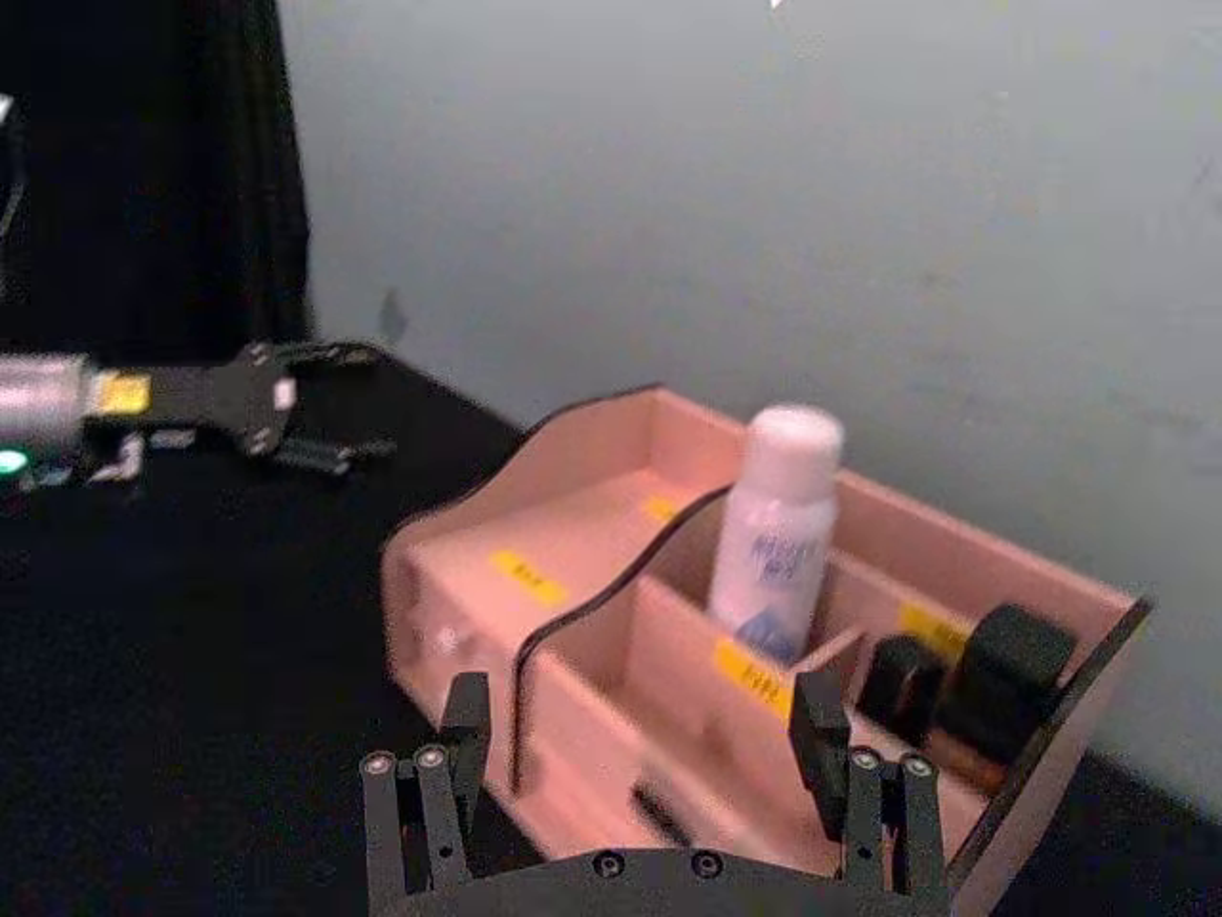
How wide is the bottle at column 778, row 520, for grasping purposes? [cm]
4.1 centimeters.

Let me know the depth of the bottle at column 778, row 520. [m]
0.286 meters.

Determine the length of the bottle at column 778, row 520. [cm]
10.0 centimeters.

